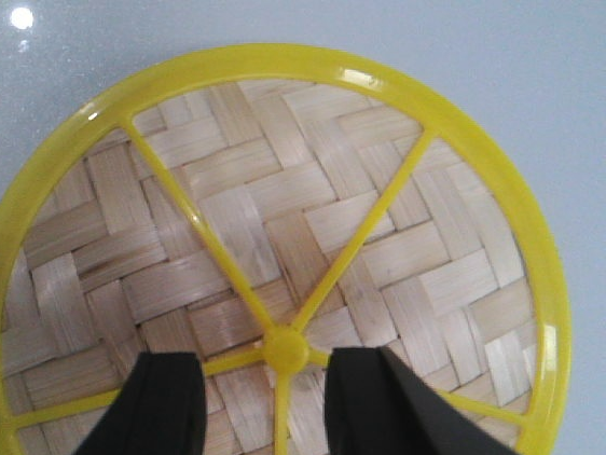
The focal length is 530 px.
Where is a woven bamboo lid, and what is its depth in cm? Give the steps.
Pixel: (190, 231)
Opposite edges: (4, 281), (539, 281)
Span in pixels = 539 − 4 = 535 px
Physical span ≈ 19.6 cm
Distance = focal length × physical span / span in pixels = 530 × 19.6 / 535 = 19.4 cm
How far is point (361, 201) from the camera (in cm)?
18.8
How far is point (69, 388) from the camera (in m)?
0.181
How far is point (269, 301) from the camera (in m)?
0.176
